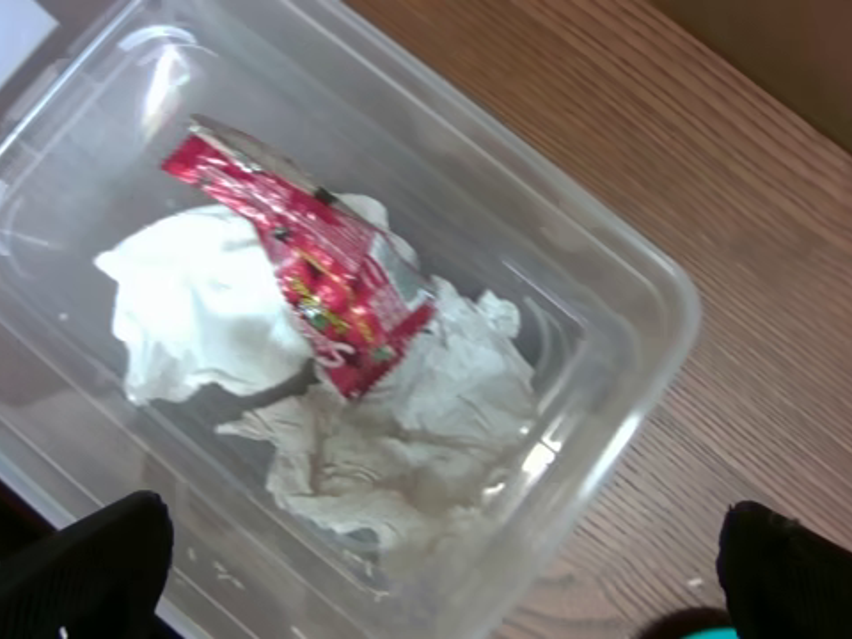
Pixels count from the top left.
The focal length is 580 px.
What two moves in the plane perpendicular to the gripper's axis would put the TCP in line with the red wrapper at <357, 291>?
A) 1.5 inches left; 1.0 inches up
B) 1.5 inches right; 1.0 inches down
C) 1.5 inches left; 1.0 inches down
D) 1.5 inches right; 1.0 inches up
C) 1.5 inches left; 1.0 inches down
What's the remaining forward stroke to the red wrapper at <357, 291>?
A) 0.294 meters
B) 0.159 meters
B) 0.159 meters
